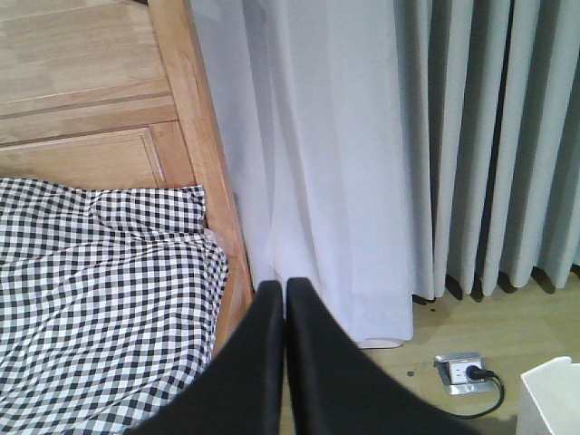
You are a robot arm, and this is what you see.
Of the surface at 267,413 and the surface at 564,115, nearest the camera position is the surface at 267,413.
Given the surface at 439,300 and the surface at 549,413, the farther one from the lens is the surface at 439,300.
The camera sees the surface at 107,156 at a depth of 945 mm.
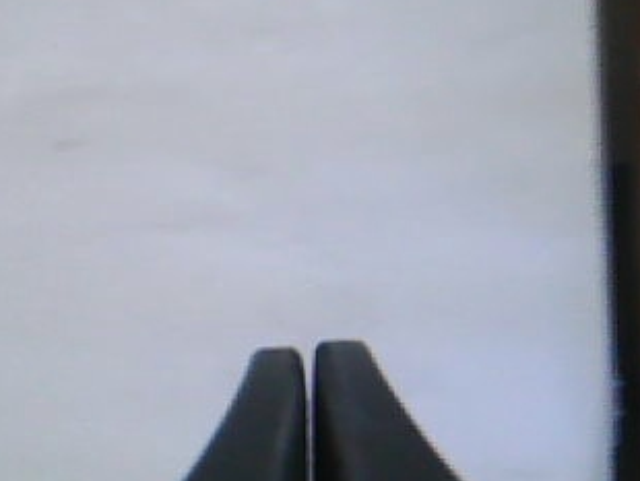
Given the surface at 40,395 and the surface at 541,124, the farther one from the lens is the surface at 40,395.
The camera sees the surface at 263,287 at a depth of 959 mm.
